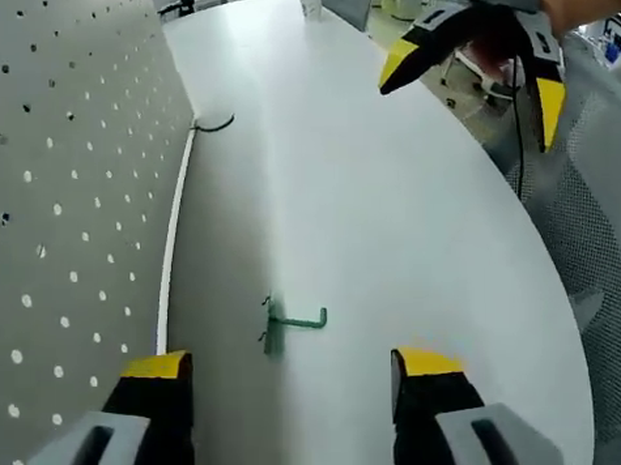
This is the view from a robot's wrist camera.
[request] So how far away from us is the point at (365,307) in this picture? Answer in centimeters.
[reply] Roughly 19.3 centimeters from the viewpoint.
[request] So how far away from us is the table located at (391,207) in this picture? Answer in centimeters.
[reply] Roughly 24.1 centimeters from the viewpoint.
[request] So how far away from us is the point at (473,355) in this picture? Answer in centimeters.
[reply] Roughly 16.2 centimeters from the viewpoint.
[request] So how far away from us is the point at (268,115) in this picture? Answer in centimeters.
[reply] Roughly 34.1 centimeters from the viewpoint.
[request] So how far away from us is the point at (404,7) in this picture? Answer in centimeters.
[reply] Roughly 278.8 centimeters from the viewpoint.
